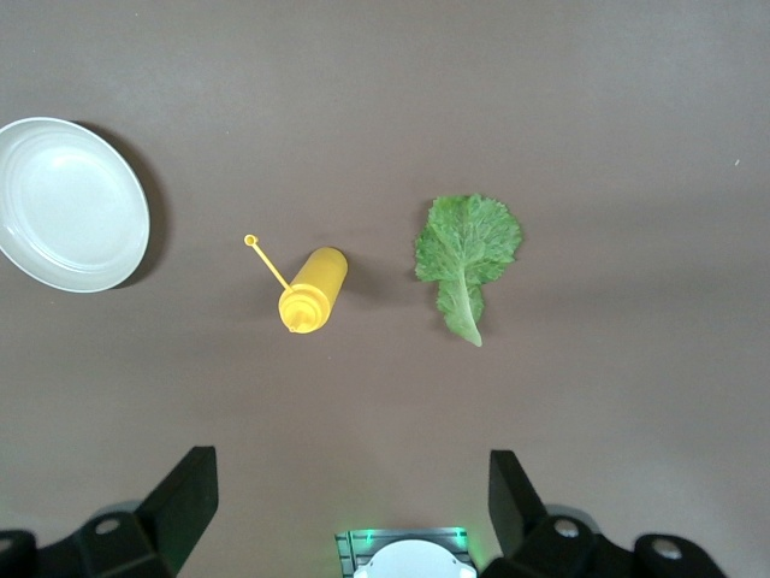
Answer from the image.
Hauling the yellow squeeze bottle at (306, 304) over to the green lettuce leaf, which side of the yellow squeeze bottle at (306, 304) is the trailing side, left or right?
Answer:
left
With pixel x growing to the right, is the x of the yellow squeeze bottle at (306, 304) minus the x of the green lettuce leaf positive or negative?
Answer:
negative
